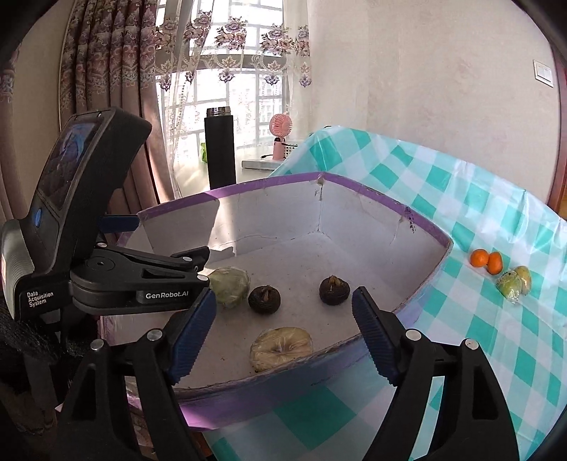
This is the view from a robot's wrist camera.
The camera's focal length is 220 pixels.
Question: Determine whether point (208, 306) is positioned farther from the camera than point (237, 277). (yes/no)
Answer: no

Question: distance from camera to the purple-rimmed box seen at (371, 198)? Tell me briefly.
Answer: Along the camera's viewing axis, the purple-rimmed box seen at (371, 198) is 29.1 centimeters out.

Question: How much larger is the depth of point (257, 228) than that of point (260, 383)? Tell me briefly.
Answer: From the viewpoint, point (257, 228) is farther than point (260, 383) by approximately 26.6 centimeters.

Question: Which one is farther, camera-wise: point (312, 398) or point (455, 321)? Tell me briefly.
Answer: Of point (312, 398) and point (455, 321), the more distant from the viewpoint is point (455, 321).

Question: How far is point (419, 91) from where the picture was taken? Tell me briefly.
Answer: From the lens, point (419, 91) is about 66.7 centimeters away.

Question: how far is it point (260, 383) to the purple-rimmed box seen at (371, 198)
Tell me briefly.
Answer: The distance separating point (260, 383) and the purple-rimmed box seen at (371, 198) is roughly 27.3 centimeters.

